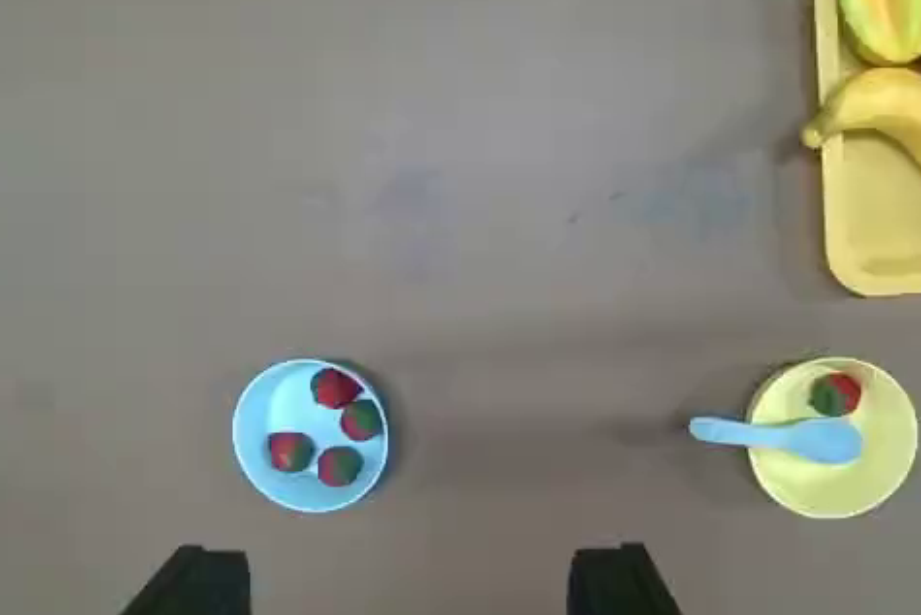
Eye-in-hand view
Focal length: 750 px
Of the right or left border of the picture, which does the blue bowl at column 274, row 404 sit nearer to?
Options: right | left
left
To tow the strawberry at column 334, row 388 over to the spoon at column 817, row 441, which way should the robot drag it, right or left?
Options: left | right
right
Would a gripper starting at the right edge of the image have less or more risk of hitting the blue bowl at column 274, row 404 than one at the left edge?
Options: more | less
less
